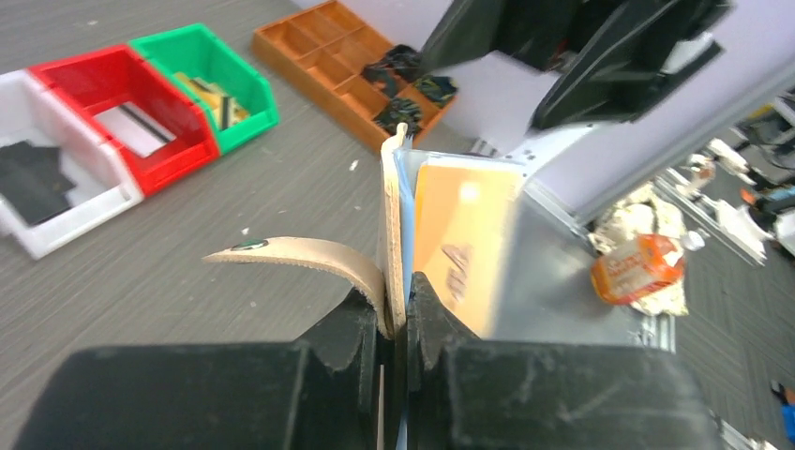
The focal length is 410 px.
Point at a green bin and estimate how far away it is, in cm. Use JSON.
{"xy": [186, 51], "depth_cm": 61.0}
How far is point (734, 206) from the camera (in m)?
1.301
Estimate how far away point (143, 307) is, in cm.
45.1
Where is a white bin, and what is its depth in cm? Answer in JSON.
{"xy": [37, 119], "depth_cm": 48.0}
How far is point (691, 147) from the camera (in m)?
0.736
